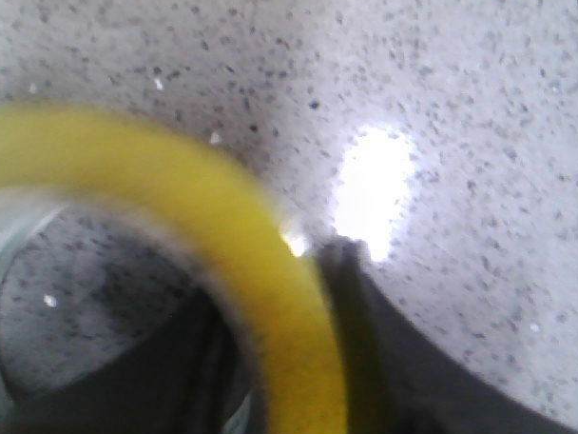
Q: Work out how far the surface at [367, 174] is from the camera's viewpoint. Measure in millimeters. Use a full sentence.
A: The estimated depth of the surface at [367, 174] from the camera is 131 mm.
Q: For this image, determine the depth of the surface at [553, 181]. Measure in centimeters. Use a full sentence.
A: The depth of the surface at [553, 181] is 13.1 cm.
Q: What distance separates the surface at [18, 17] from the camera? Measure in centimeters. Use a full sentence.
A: In camera coordinates, the surface at [18, 17] has a depth of 12.7 cm.
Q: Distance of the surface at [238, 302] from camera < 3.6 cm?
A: no
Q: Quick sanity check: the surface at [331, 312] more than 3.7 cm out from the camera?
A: yes
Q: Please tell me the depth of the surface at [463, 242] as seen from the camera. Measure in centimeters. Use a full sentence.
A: Relative to the camera, the surface at [463, 242] sits at a depth of 13.3 cm.
